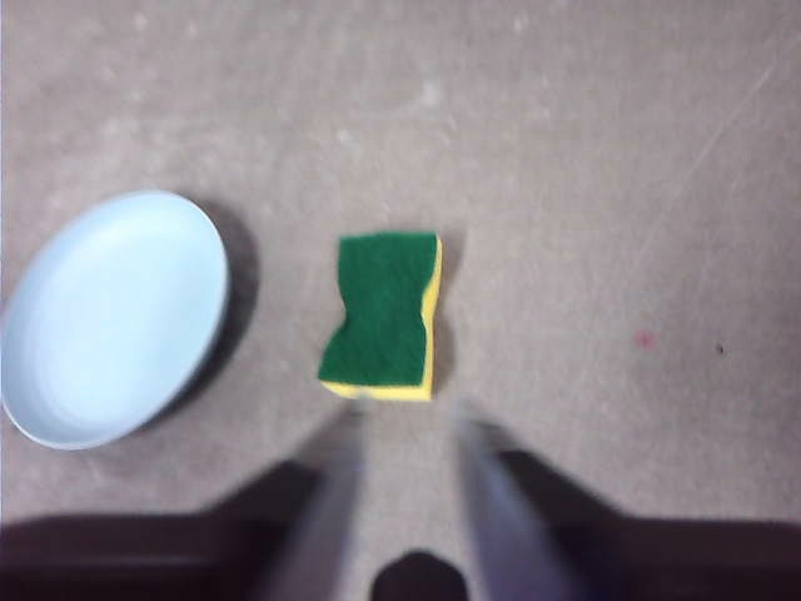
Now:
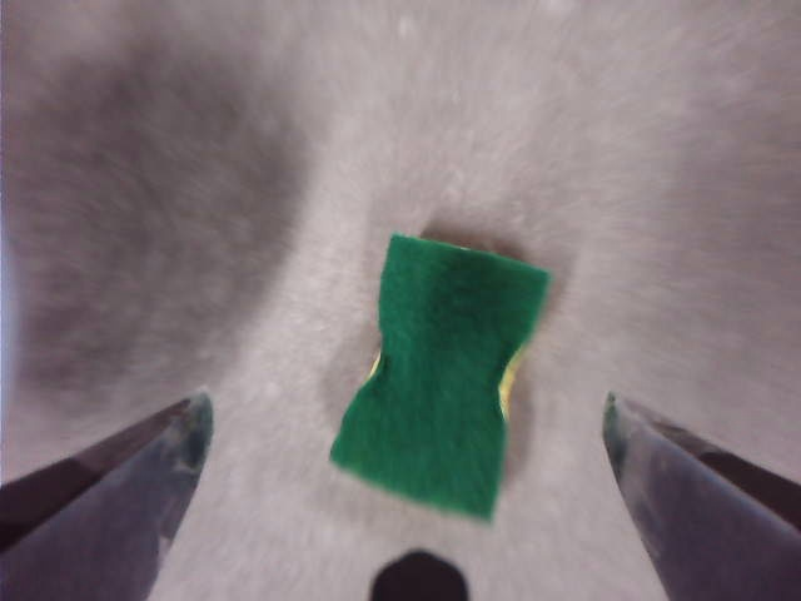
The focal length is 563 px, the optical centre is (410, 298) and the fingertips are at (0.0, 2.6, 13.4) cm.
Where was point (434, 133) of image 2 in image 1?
[369, 189]
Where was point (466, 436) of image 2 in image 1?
[399, 339]
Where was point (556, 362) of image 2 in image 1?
[464, 299]
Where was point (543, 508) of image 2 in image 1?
[468, 390]
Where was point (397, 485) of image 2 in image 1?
[360, 377]
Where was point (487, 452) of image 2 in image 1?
[414, 346]
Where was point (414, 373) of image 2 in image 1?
[363, 313]
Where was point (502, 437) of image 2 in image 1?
[424, 337]
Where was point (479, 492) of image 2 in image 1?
[411, 368]
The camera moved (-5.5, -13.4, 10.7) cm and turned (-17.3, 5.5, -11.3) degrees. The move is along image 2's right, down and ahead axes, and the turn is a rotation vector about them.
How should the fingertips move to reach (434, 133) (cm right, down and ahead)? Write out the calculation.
Match in image 1: (369, 189)
Lens distortion: small
Corrected for the turn = (369, 189) rotated by (17.3, -5.5, 11.3) degrees = (349, -19)
Shift in y = -19 - 133 = -152 px
Pixels from centre = -19 - 298 = -317 px
Depth = (focal length · move down - pixels from centre · move ahead) / shift = (563 · (-13.4) - (-317) · 10.7) / (-152) = (-7544.2 - (-3391.9)) / (-152) = -4152.3 / (-152) = 27.3 cm
Right of the camera = (x - centre x) · depth / focal length = (434 - 410) · 27.3 / 563 = 1.2 cm
Down from the camera = (y - centre y) · depth / focal length = (133 - 298) · 27.3 / 563 = -8.0 cm
From the fingertips = (right, down, depth) - fingertips = (1.2, -8.0, 27.3) - (0.0, 2.6, 13.4) = (1.2, -10.6, 13.9) cm
Between the fingers? no
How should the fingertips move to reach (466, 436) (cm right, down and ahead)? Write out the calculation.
Match in image 1: (399, 339)
Lens distortion: small
Corrected for the turn = (399, 339) rotated by (17.3, -5.5, 11.3) degrees = (353, 159)
Shift in y = 159 - 436 = -277 px
Pixels from centre = 159 - 298 = -139 px
Depth = (focal length · move down - pixels from centre · move ahead) / shift = (563 · (-13.4) - (-139) · 10.7) / (-277) = (-7544.2 - (-1487.3)) / (-277) = -6056.9 / (-277) = 21.9 cm
Right of the camera = (x - centre x) · depth / focal length = (466 - 410) · 21.9 / 563 = 2.2 cm
Down from the camera = (y - centre y) · depth / focal length = (436 - 298) · 21.9 / 563 = 5.4 cm
From the fingertips = (right, down, depth) - fingertips = (2.2, 5.4, 21.9) - (0.0, 2.6, 13.4) = (2.2, 2.8, 8.5) cm
Between the fingers? no
